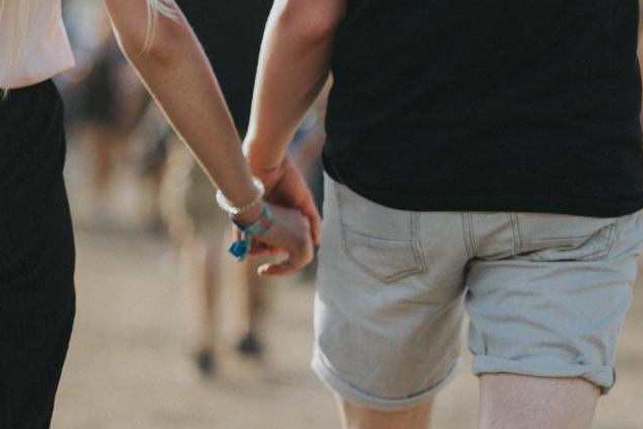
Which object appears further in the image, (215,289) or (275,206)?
(215,289)

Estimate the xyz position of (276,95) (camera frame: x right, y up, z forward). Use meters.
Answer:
(-0.08, 0.21, 5.66)

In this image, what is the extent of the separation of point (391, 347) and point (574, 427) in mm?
605

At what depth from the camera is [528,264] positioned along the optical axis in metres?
5.15

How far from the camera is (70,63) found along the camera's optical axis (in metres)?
4.98

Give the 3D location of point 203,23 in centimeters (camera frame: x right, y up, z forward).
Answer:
(-46, 75, 1235)

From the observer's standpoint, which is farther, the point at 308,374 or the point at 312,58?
the point at 308,374

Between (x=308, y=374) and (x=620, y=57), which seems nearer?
(x=620, y=57)

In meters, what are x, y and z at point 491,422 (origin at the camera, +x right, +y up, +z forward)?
(0.27, -0.33, 4.97)

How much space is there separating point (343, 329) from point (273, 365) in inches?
405

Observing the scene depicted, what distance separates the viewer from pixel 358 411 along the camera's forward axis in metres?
5.66

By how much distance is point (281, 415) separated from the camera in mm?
13472

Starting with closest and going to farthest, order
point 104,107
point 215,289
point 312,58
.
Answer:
point 312,58, point 215,289, point 104,107

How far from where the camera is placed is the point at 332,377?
564 cm

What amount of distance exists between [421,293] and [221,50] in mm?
6527

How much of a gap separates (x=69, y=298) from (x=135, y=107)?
3149 cm

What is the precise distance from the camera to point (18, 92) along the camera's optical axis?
4.79 metres

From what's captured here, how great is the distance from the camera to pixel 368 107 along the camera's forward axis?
210 inches

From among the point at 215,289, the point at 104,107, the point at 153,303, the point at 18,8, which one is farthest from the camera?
the point at 104,107

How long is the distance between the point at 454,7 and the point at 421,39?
0.29 feet

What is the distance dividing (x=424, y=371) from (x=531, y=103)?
64cm

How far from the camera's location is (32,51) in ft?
15.6

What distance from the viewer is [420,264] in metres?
5.30
